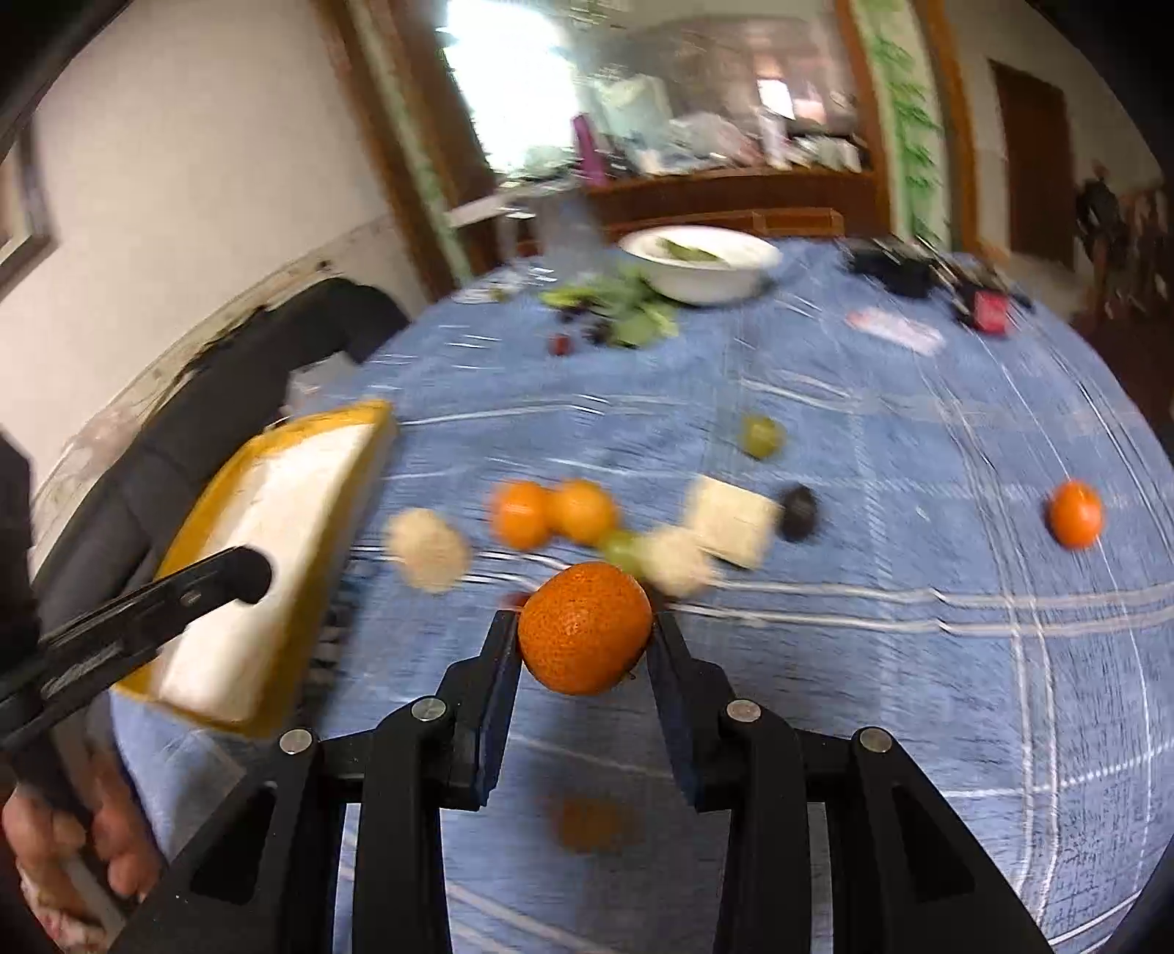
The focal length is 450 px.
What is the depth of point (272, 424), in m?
0.975
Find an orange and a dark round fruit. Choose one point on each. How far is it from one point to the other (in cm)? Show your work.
Orange: pixel (585, 627), depth ≈ 10.0 cm
Dark round fruit: pixel (800, 511), depth ≈ 18.3 cm
Gap in the image plane ≈ 10.0 cm
Depth gap = 18.3 − 10.0 = 8.3 cm
Distance = √(gap in the image plane² + depth gap²) = √(10.0² + 8.3²) = 13.0 cm
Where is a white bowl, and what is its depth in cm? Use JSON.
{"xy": [731, 279], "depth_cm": 36.0}
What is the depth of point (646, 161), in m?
0.940
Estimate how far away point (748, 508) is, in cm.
17.8
